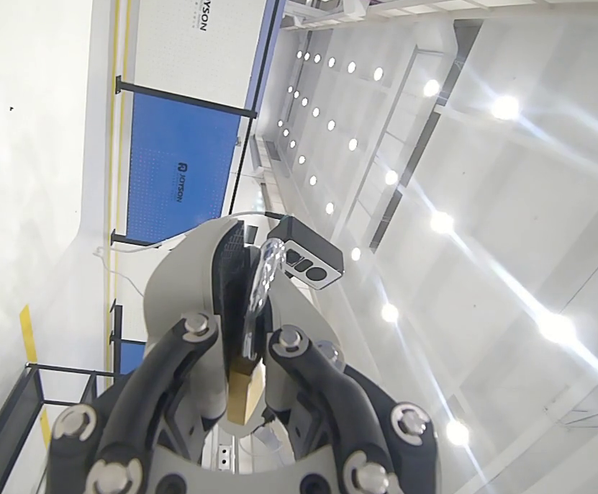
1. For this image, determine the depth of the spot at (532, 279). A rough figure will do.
267 in
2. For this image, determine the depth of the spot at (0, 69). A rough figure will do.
11 in
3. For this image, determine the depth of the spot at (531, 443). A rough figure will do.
240 in
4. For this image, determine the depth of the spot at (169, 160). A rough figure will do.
119 in
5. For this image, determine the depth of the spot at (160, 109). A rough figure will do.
110 in
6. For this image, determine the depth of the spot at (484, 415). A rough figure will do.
275 in
